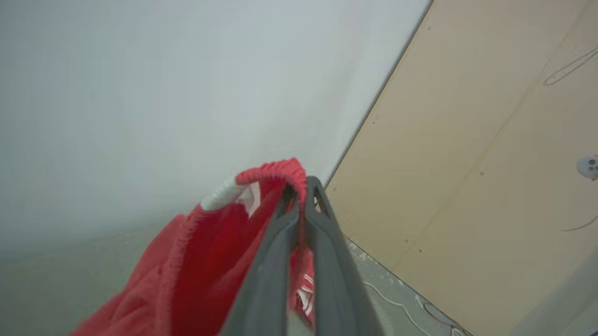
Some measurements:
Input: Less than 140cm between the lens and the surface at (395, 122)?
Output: Yep
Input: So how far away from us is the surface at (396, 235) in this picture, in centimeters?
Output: Looks like 85.0cm.
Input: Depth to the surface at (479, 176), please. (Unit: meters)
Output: The camera is 0.714m from the surface at (479, 176).
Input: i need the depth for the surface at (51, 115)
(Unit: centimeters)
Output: 27.4cm.
